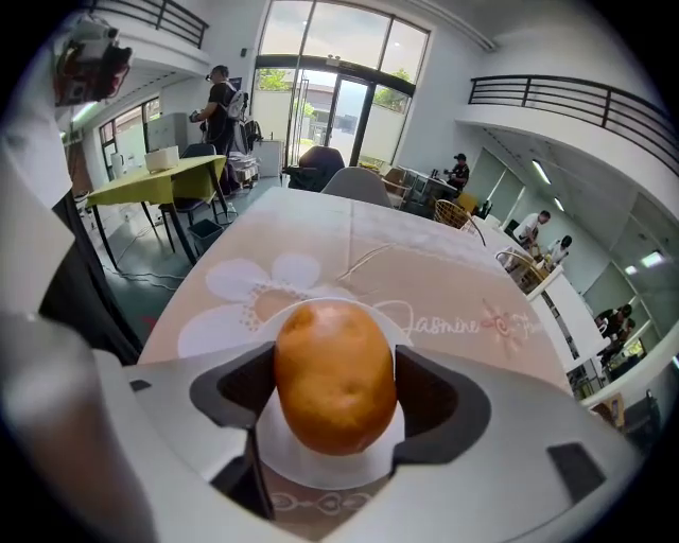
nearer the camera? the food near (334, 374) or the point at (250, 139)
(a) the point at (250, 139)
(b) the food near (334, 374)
b
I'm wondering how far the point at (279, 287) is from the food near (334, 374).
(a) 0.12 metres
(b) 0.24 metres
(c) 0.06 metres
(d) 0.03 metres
a
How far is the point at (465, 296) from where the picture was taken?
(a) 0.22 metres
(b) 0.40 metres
a
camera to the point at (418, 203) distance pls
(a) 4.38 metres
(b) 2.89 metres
b
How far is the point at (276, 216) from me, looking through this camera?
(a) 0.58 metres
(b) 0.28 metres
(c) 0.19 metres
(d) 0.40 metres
b
